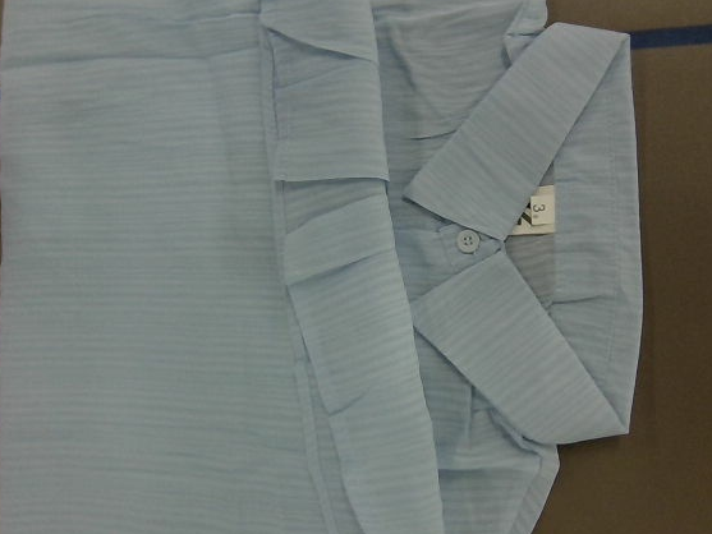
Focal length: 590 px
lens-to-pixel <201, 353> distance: 35.2 centimetres
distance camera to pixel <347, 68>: 33.8 centimetres
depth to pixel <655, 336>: 29.0 centimetres
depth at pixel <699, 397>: 28.2 centimetres
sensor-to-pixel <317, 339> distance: 33.2 centimetres
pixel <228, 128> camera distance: 35.8 centimetres
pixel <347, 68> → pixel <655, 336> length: 21.9 centimetres
